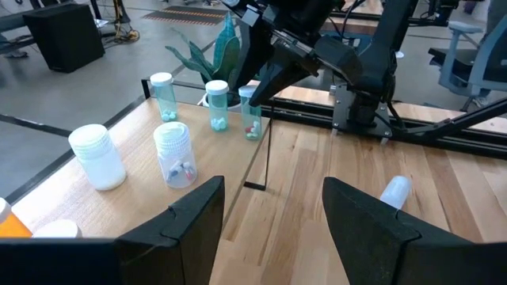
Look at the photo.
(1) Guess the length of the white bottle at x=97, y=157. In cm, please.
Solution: That's around 6.6 centimeters.
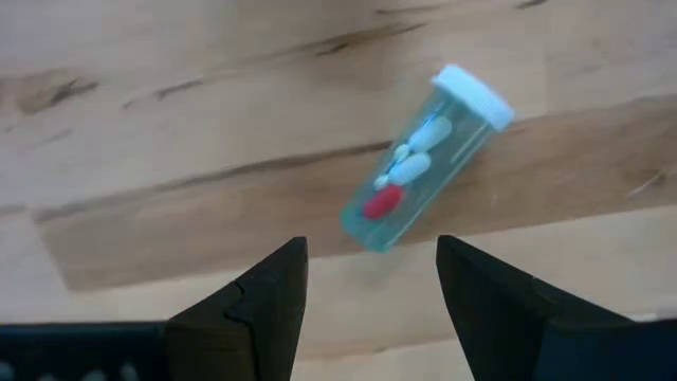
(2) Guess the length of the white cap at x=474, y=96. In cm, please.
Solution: That's around 3.0 centimeters.
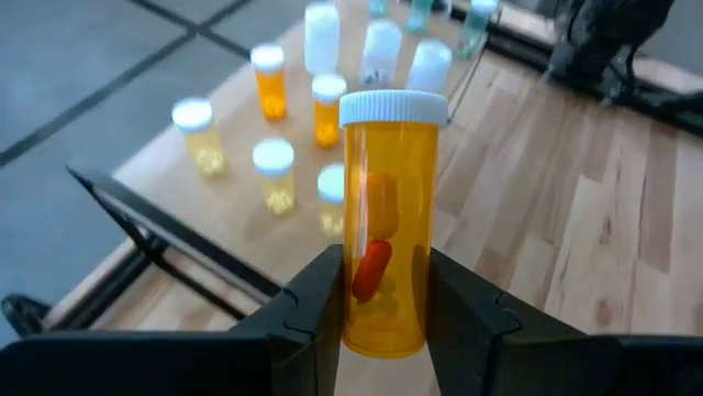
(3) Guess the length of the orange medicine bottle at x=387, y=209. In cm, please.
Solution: That's around 6.5 centimeters.
